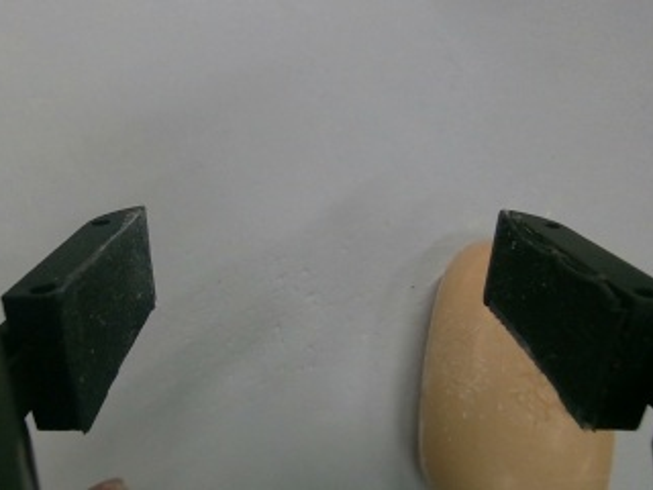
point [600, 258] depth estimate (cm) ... 8.3
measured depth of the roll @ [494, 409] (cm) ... 12.9
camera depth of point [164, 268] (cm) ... 15.2
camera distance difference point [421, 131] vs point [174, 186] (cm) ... 3.1
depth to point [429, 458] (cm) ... 13.1
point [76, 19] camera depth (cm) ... 18.5
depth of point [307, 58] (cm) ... 20.0
